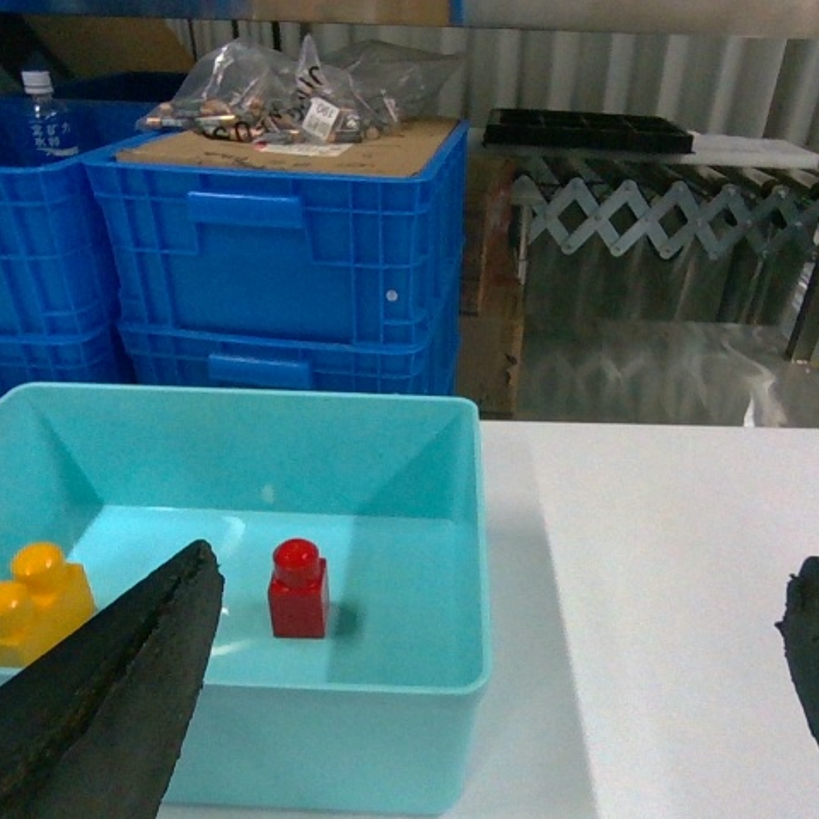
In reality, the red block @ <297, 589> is 0.032 m wide.
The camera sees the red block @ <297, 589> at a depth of 0.386 m.
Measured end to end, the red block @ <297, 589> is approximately 0.060 m.
